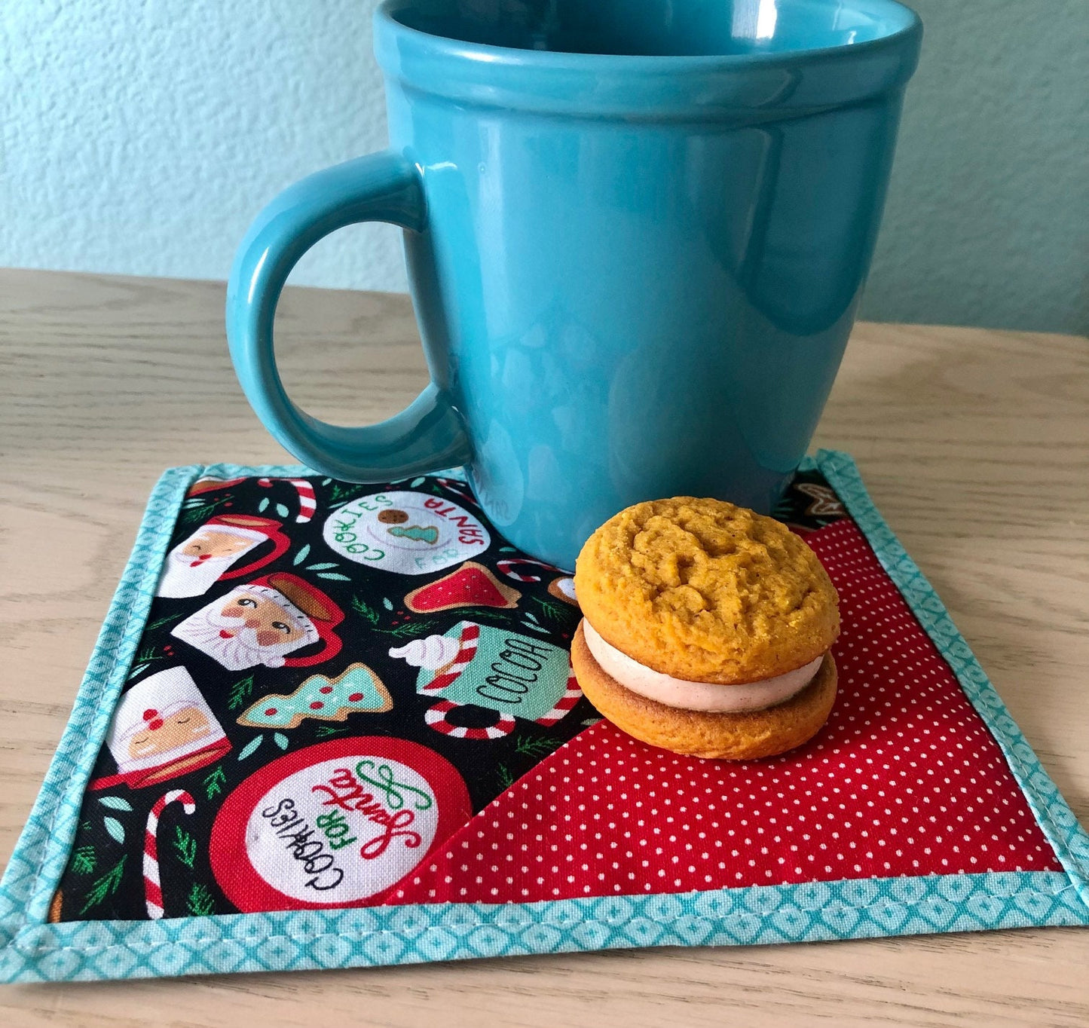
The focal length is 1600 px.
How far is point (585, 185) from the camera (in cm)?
27.7
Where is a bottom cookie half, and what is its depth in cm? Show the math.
Position in the image: (706, 724)
Edge pixels: (586, 696), (821, 726)
Size in the image = √((821 − 586)² + (726 − 696)²) = 237 px
True size ≈ 4.0 cm
Distance from the camera = focal length × true size / size in the image = 1600 × 4.0 / 237 = 27.0 cm
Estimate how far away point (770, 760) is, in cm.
27.7
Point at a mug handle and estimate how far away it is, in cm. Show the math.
Position in the image: (256, 317)
Edge pixels: (308, 176), (361, 480)
Size in the image = √((361 − 308)² + (480 − 176)²) = 309 px
True size ≈ 5.7 cm
Distance from the camera = focal length × true size / size in the image = 1600 × 5.7 / 309 = 29.5 cm
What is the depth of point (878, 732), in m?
0.282
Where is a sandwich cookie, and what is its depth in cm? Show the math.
Position in the image: (706, 629)
Edge pixels: (590, 538), (824, 723)
Size in the image = √((824 − 590)² + (723 − 538)²) = 298 px
True size ≈ 5.1 cm
Distance from the camera = focal length × true size / size in the image = 1600 × 5.1 / 298 = 27.4 cm
